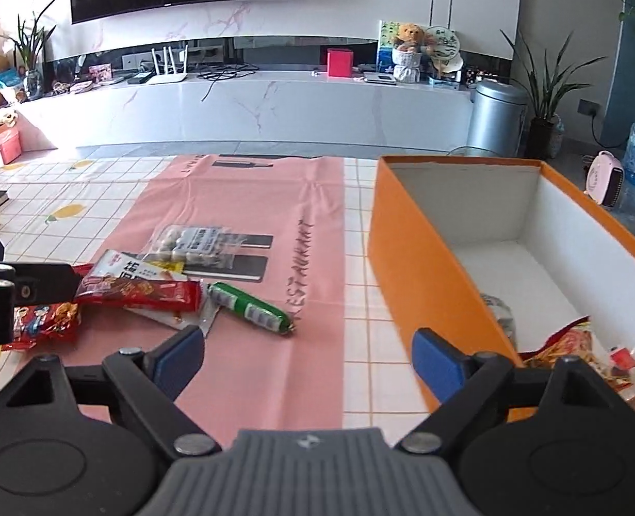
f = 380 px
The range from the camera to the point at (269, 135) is 1.75 m.
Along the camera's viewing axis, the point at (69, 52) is 1.66 m out.
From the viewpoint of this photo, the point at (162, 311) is 0.32 m away.
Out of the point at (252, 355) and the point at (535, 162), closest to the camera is the point at (252, 355).
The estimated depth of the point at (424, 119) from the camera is 1.68 m.
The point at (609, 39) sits 1.49 m from the camera.
